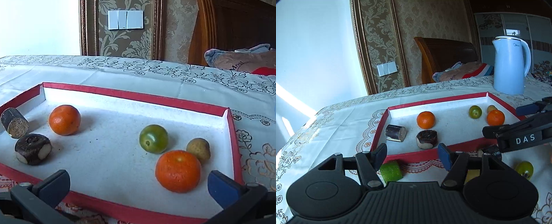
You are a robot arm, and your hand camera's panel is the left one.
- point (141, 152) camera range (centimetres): 25.0
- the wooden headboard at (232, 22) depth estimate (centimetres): 116.0
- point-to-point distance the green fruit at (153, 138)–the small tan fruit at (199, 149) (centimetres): 5.1
